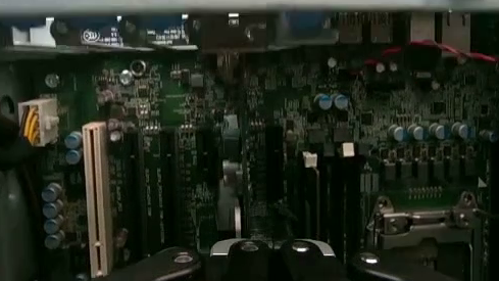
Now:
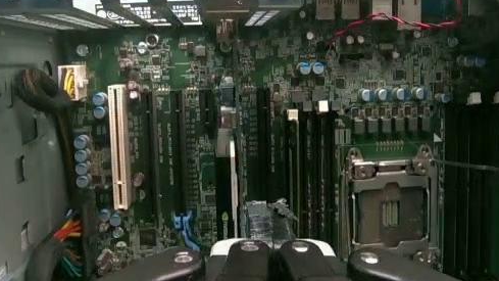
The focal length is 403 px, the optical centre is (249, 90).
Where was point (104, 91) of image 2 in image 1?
[79, 130]
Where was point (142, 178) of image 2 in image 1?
[126, 235]
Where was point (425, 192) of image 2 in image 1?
[467, 248]
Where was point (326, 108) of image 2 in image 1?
[351, 152]
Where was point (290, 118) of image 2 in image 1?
[308, 164]
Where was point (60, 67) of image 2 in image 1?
[22, 105]
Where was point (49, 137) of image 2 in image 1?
[10, 190]
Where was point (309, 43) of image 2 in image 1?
[330, 71]
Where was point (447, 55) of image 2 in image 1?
[495, 84]
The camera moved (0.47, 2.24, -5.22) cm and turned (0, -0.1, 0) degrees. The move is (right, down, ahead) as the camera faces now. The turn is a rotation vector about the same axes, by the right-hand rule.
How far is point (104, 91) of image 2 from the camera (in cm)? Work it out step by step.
In image 1: (79, 130)
Lens distortion: small
Without the rotation = (79, 130) rotated by (0, 0.1, 0) degrees = (80, 130)
Parallax in y = 130 − 91 = 39 px
Pixels from centre = 130 − 90 = 40 px
Depth = (focal length × move down − pixels from centre × move ahead) / parallax = (403 × 2.24 − 40 × (-5.22)) / 39 = (902.72 − (-208.8)) / 39 = 1111.52 / 39 = 28.5 cm
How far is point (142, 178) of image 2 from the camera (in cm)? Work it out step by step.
In image 1: (126, 235)
Lens distortion: small
Without the rotation = (126, 235) rotated by (0, 0.1, 0) degrees = (127, 235)
Parallax in y = 235 − 178 = 57 px
Pixels from centre = 235 − 90 = 145 px
Depth = (focal length × move down − pixels from centre × move ahead) / parallax = (403 × 2.24 − 145 × (-5.22)) / 57 = (902.72 − (-756.9)) / 57 = 1659.62 / 57 = 29.1 cm
